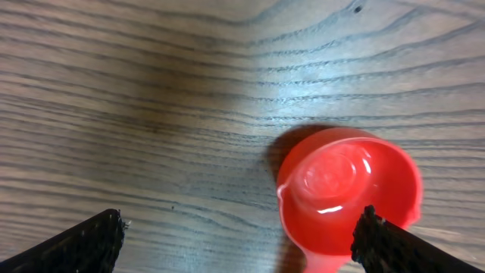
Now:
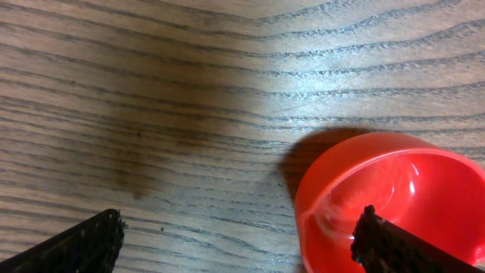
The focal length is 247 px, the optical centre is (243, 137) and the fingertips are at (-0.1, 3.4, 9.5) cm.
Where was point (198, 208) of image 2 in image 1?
[202, 190]
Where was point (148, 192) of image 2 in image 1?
[162, 178]
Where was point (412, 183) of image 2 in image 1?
[367, 167]
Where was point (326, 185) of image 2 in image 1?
[299, 167]
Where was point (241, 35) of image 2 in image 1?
[234, 54]
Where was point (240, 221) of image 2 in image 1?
[235, 200]
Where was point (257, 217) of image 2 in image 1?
[248, 197]
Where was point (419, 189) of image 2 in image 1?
[372, 172]
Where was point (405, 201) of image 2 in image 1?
[363, 182]
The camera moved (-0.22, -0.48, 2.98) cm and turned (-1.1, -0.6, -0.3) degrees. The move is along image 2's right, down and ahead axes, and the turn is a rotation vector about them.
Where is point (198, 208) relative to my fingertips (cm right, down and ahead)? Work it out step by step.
Match in image 1: (202, 190)
Lens distortion: small
Corrected for the turn = (202, 190) rotated by (1.1, 0.6, 0.3) degrees = (205, 185)
Shift in y = 185 - 208 = -23 px
Pixels from centre = 185 - 137 = 48 px
Depth = (focal length * move down - pixels from centre * move ahead) / shift = (247 * (-0.48) - 48 * 2.98) / (-23) = (-118.56 - 143.04) / (-23) = -261.6 / (-23) = 11.4 cm
Right of the camera = (x - centre x) * depth / focal length = (198 - 243) * 11.4 / 247 = -2.1 cm
Down from the camera = (y - centre y) * depth / focal length = (208 - 137) * 11.4 / 247 = 3.3 cm
From the fingertips = (right, down, depth) - fingertips = (-2.1, 3.3, 11.4) - (-0.1, 3.4, 9.5) = (-2.0, -0.1, 1.9) cm
Between the fingers? no
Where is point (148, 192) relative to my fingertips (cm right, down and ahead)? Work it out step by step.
Match in image 1: (162, 178)
Lens distortion: small
Corrected for the turn = (162, 178) rotated by (1.1, 0.6, 0.3) degrees = (165, 173)
Shift in y = 173 - 192 = -19 px
Pixels from centre = 173 - 137 = 36 px
Depth = (focal length * move down - pixels from centre * move ahead) / shift = (247 * (-0.48) - 36 * 2.98) / (-19) = (-118.56 - 107.28) / (-19) = -225.84 / (-19) = 11.9 cm
Right of the camera = (x - centre x) * depth / focal length = (148 - 243) * 11.9 / 247 = -4.6 cm
Down from the camera = (y - centre y) * depth / focal length = (192 - 137) * 11.9 / 247 = 2.6 cm
From the fingertips = (right, down, depth) - fingertips = (-4.6, 2.6, 11.9) - (-0.1, 3.4, 9.5) = (-4.5, -0.8, 2.4) cm
Between the fingers? no
